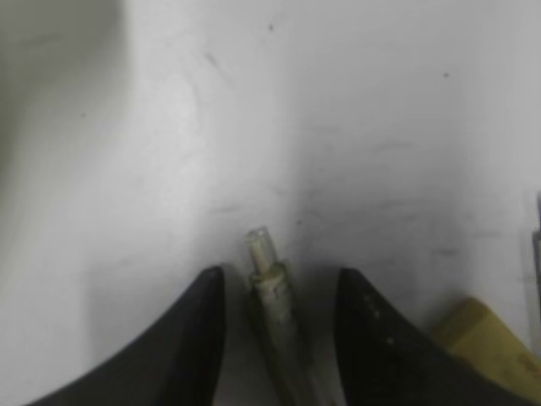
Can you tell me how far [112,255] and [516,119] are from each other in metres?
0.12

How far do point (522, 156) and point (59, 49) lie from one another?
0.438 feet

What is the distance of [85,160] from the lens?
0.396ft

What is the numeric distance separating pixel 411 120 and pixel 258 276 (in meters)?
0.06

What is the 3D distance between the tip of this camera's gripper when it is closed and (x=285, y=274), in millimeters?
10

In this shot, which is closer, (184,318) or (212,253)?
(184,318)

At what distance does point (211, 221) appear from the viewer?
12.2 centimetres

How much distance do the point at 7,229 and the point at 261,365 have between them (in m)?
0.09

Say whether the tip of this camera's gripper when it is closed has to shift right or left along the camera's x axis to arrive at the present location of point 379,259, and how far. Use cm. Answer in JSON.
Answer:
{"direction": "right", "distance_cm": 2.9}

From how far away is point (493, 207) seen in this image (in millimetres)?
120

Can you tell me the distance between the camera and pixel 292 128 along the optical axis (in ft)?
0.39

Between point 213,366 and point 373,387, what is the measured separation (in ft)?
0.13

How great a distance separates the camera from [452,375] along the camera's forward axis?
0.07 metres

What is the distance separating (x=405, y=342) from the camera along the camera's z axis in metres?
0.08

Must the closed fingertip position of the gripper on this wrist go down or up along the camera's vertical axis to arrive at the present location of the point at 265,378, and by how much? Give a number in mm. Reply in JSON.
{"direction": "down", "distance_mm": 22}

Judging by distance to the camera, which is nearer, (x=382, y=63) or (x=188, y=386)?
(x=188, y=386)

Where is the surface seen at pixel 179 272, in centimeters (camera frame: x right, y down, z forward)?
(-2.7, 2.5, 12.4)

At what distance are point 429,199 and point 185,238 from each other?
72 mm

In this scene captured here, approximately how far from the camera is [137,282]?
0.409 feet

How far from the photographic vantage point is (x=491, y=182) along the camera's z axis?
12.0 cm

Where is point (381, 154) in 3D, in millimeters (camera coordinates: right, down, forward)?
(32, -10, 119)

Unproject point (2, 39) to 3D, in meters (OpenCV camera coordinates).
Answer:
(-0.074, -0.041, 0.116)

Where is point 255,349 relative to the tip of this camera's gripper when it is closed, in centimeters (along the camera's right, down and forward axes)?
(-0.7, 1.3, 0.6)

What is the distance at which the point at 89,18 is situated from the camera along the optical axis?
116 mm

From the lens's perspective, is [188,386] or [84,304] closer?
[188,386]
